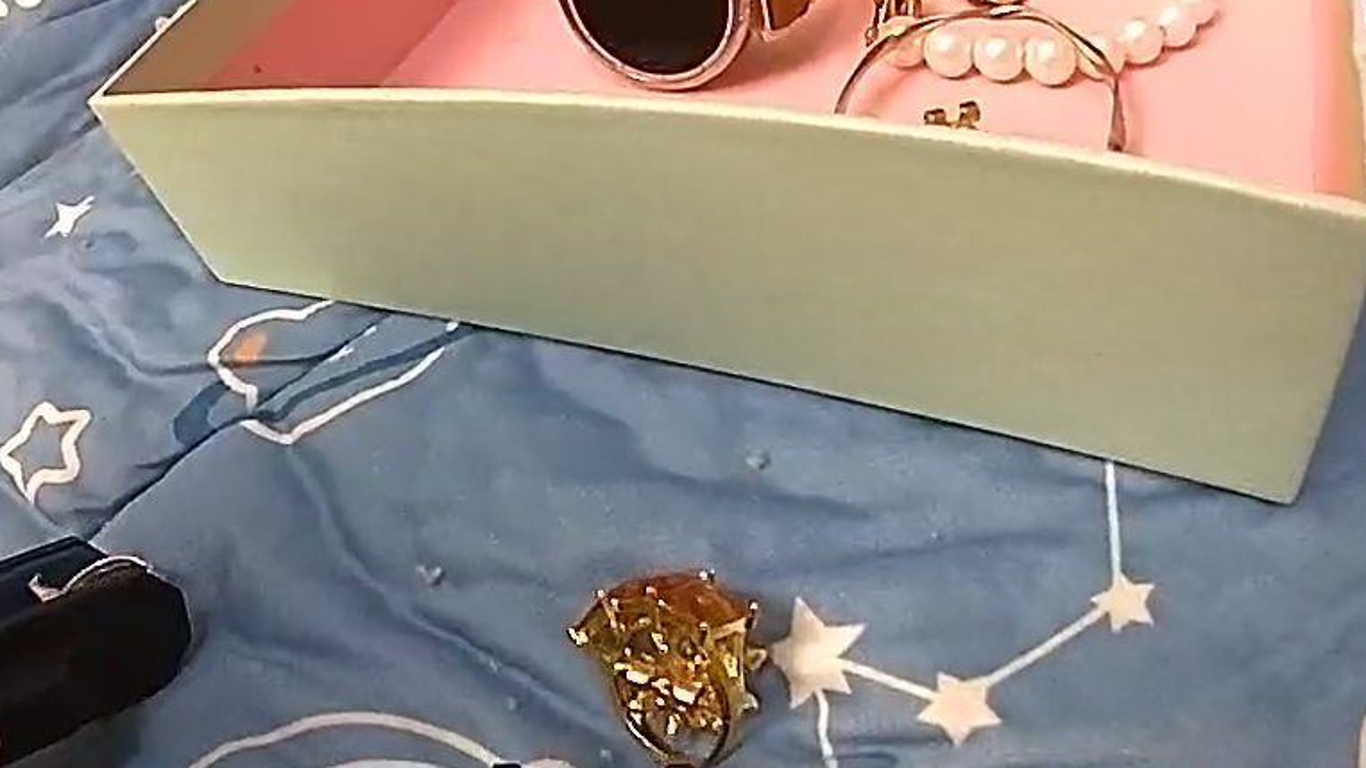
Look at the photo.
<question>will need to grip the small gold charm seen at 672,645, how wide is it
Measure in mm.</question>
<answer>20 mm.</answer>
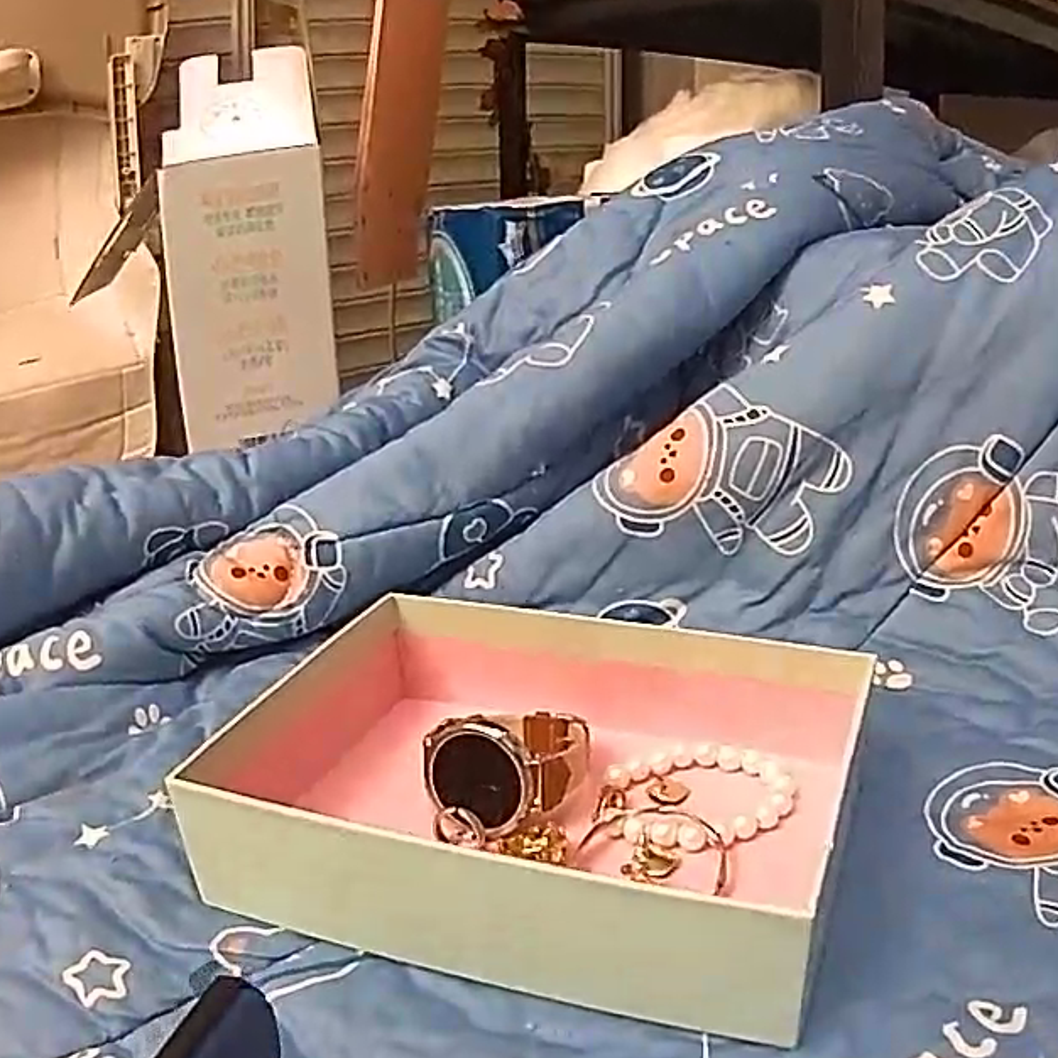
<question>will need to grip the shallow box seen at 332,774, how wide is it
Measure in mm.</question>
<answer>214 mm.</answer>
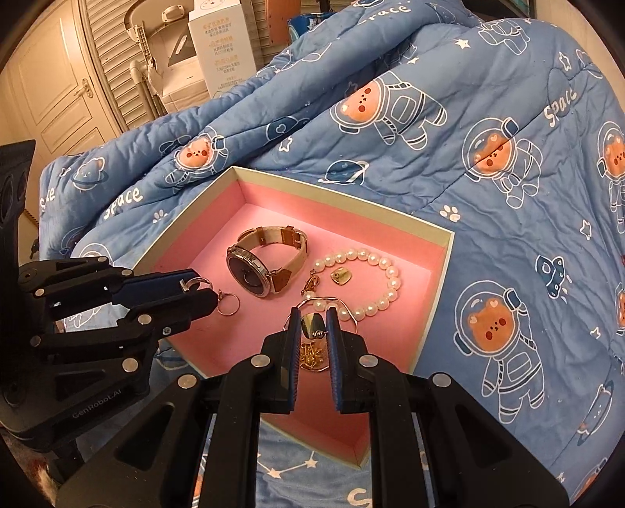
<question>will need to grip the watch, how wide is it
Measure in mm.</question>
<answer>62 mm.</answer>
